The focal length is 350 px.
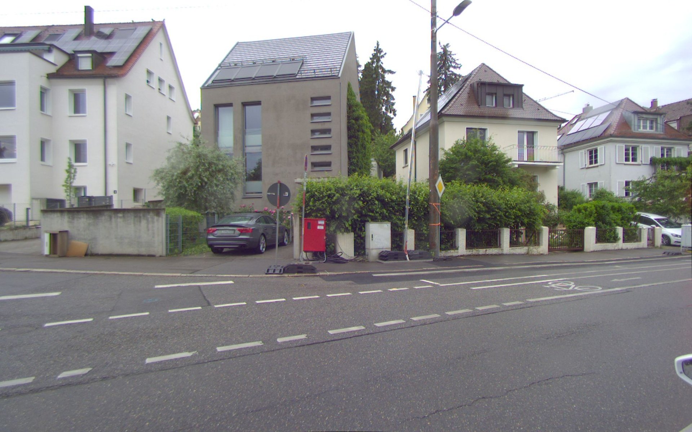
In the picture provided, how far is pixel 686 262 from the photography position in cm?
1283

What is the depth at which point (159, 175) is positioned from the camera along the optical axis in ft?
49.4

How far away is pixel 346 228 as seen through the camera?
1140 cm

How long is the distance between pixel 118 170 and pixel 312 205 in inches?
680

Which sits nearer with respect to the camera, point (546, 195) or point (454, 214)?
point (454, 214)

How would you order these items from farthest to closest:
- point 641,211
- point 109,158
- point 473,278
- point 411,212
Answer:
point 641,211
point 109,158
point 411,212
point 473,278

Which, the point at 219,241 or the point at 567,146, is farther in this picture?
the point at 567,146

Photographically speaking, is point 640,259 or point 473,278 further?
point 640,259

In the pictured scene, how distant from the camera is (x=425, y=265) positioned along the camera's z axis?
1041 cm

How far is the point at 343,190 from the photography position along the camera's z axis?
11.5 m

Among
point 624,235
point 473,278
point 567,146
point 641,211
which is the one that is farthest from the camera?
point 567,146

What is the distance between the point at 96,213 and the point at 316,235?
291 inches

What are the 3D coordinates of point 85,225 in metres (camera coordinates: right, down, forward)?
(-8.66, 0.23, 11.71)

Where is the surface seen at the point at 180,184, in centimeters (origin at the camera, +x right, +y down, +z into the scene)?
(-700, -138, 1473)

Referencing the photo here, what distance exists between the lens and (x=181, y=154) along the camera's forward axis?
14382mm

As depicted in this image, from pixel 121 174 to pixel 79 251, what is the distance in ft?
41.7

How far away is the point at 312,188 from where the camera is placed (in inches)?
457

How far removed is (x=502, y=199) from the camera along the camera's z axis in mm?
14674

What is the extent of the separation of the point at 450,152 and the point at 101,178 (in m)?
21.1

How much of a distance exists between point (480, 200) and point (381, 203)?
4.61 metres

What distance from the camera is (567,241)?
59.7 ft

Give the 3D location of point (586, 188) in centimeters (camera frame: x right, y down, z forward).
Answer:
(2254, -274, 3354)

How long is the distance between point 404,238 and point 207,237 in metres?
6.65
